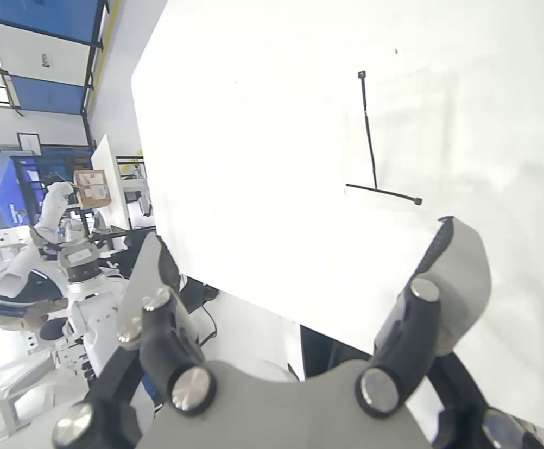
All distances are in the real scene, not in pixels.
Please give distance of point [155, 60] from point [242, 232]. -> That's roughly 46.8 cm.
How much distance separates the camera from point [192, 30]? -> It's 42.6 cm away.
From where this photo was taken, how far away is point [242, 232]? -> Depth: 41.8 cm.
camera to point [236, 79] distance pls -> 35.9 cm or so.
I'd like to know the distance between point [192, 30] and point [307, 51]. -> That's roughly 28.1 cm.
